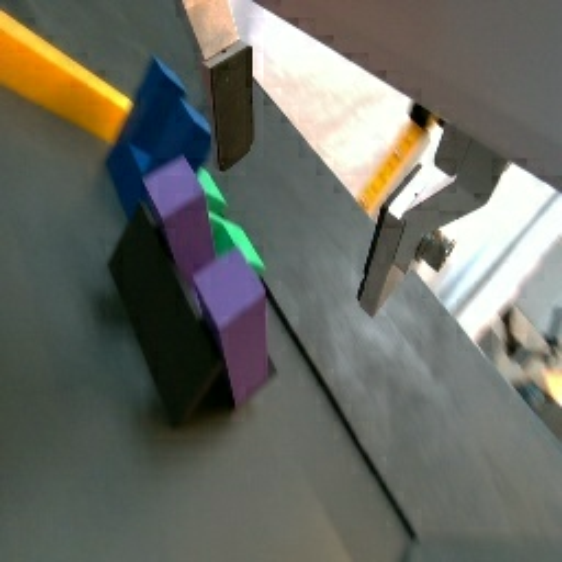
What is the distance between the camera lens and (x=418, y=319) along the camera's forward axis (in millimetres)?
461

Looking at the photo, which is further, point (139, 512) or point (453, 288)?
point (453, 288)

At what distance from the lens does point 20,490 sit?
0.142 metres

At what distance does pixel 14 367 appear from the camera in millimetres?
170

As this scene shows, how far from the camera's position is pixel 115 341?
22.8cm

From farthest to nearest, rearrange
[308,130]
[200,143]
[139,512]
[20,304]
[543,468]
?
[308,130] > [543,468] > [200,143] > [20,304] > [139,512]

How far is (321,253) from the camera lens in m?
0.498

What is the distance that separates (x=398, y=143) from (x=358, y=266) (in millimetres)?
193

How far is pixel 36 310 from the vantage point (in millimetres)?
198

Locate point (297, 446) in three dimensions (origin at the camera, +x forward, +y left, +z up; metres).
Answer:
(0.306, -0.021, -0.109)

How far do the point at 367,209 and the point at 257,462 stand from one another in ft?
1.373

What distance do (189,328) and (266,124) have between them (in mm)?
467

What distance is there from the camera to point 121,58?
48.5 centimetres

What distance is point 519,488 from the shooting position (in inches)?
14.75

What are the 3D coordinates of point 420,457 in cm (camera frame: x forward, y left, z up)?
(38.2, -16.3, -14.6)

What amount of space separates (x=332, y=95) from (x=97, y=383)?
59.9cm

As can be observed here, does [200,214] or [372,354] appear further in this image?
[372,354]

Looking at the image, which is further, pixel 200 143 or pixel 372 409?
pixel 372 409

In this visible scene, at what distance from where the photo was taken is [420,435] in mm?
392

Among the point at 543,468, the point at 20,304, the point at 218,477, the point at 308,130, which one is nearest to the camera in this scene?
the point at 20,304

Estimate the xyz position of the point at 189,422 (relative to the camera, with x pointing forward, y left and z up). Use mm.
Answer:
(231, 57, -70)

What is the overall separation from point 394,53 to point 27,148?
31.9 cm

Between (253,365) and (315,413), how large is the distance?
0.156 meters
